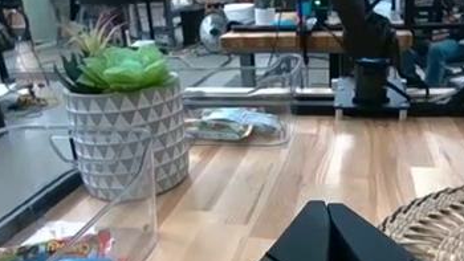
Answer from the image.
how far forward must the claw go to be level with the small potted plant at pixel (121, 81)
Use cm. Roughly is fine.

around 35 cm

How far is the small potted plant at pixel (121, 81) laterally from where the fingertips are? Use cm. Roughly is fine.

left: 19 cm

